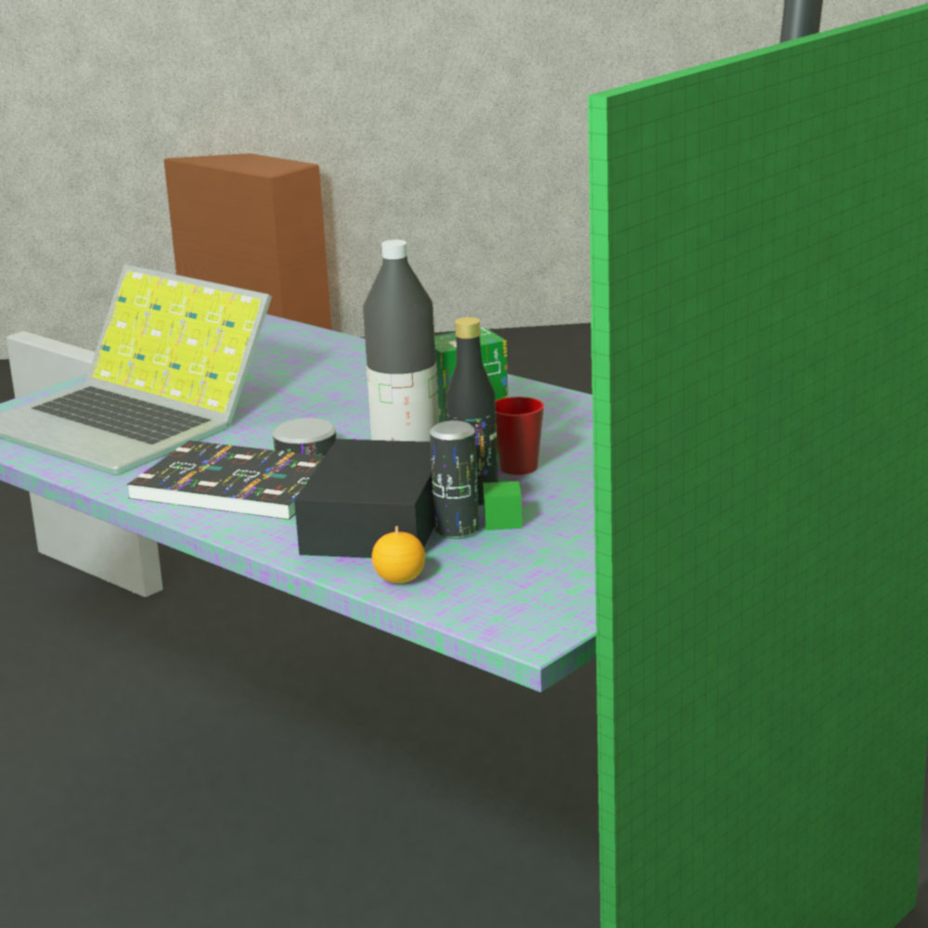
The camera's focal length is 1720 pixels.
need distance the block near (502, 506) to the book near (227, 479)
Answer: Approx. 1.2 feet
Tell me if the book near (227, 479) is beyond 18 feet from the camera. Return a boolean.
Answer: False
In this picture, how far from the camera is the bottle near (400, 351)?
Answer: Approx. 7.0 feet
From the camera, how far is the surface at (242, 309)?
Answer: Approx. 8.0 feet
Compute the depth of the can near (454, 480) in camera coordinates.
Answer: Approx. 6.6 feet
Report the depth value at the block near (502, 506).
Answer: Approx. 6.8 feet
